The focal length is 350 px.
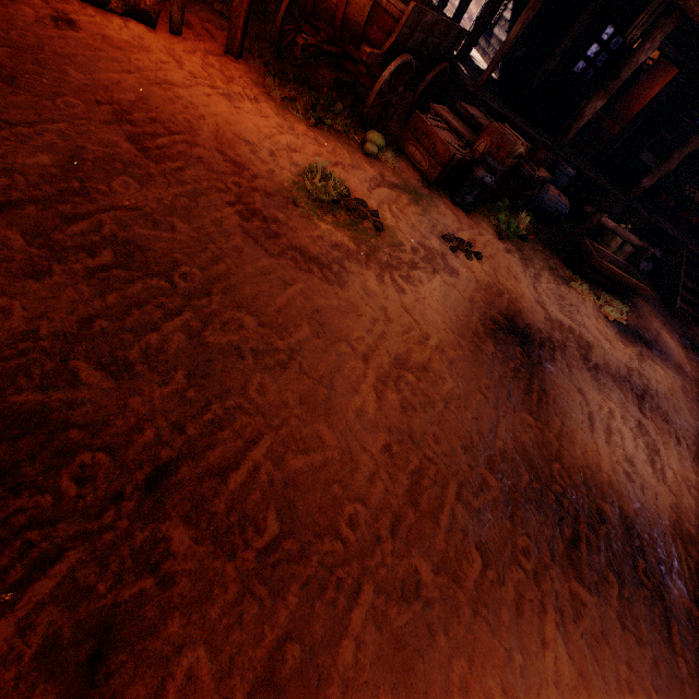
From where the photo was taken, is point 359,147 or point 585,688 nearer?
point 585,688

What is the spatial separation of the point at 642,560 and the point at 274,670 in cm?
329

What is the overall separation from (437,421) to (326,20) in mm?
5164

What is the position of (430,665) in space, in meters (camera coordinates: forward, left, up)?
(1.84, -0.43, -1.67)

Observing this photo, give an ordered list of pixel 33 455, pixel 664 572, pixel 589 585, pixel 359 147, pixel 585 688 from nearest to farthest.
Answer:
pixel 33 455 → pixel 585 688 → pixel 589 585 → pixel 664 572 → pixel 359 147

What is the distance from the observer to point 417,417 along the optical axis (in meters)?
2.78

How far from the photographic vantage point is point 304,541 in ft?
6.22

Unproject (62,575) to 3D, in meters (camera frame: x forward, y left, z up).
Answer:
(1.40, 1.15, -0.90)

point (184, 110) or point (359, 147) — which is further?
point (359, 147)

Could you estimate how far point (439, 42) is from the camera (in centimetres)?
562

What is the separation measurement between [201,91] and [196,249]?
2618 millimetres

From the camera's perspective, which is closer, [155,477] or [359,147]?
[155,477]

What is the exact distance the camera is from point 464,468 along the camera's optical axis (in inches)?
106

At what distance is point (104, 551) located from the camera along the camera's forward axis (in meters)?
1.51

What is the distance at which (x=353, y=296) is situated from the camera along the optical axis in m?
3.24

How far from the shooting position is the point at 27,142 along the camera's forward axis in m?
2.52

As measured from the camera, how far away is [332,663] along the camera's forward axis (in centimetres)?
165

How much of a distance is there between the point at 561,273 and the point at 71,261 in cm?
704

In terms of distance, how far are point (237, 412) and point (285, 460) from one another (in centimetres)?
41

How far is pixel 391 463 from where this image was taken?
243 centimetres

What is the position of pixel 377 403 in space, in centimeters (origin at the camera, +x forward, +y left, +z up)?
(267, -21, -41)

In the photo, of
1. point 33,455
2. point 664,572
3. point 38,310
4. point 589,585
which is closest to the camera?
point 33,455

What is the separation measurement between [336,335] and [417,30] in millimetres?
4846
